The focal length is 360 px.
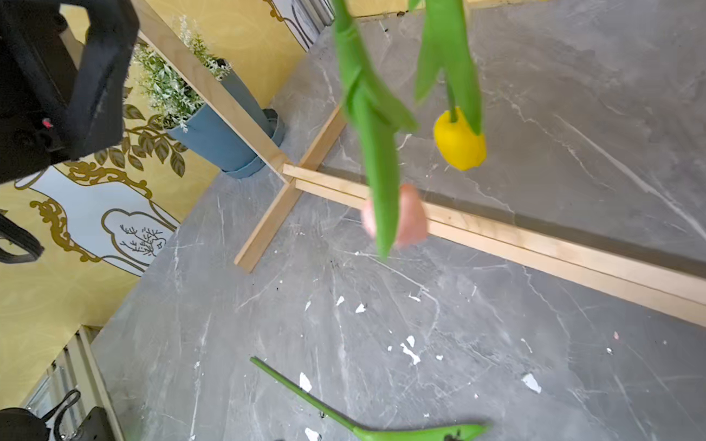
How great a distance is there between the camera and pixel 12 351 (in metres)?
0.600

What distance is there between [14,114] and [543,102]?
418mm

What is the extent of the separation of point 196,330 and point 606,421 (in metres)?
0.454

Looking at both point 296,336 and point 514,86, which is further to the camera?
point 514,86

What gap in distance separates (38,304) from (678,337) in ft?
2.730

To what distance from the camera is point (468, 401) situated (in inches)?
10.69

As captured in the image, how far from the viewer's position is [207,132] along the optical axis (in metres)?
0.546

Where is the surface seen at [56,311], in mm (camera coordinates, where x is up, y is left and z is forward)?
(-148, 512, 631)

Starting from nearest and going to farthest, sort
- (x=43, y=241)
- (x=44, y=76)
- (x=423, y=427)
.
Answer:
(x=44, y=76)
(x=423, y=427)
(x=43, y=241)

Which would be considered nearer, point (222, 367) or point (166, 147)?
point (222, 367)

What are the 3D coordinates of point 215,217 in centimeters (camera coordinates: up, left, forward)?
(0.3, 22.5, 61.0)

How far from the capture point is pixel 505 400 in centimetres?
26.0

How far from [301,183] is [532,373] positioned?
350 millimetres

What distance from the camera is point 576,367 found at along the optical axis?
24.9 cm

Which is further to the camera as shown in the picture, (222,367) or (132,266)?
(132,266)

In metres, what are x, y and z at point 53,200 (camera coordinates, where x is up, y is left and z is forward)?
(0.027, 0.476, 0.595)

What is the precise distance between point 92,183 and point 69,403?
0.322m

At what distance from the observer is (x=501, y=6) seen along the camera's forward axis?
515mm

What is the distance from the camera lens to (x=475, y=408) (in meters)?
0.266

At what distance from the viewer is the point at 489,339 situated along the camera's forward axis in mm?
289

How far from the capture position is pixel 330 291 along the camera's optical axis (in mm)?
401

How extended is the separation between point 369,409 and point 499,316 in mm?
133

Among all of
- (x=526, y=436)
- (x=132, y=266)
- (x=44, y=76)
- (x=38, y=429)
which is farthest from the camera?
(x=132, y=266)
